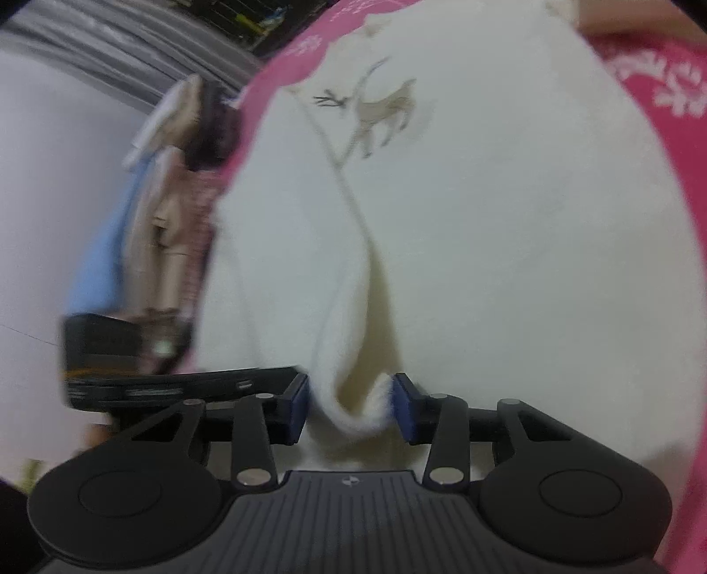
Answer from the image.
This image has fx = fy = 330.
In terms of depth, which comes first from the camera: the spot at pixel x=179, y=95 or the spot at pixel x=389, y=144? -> The spot at pixel x=389, y=144
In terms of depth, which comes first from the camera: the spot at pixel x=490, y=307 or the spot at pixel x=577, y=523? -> The spot at pixel x=577, y=523
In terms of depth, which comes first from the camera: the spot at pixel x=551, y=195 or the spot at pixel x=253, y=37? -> The spot at pixel x=551, y=195
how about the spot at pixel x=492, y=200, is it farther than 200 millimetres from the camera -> No
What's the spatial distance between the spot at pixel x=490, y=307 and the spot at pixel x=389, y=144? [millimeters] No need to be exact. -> 157 millimetres
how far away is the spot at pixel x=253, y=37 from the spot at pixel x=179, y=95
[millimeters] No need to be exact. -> 1772 millimetres
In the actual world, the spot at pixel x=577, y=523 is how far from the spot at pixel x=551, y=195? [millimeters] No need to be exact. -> 152 millimetres
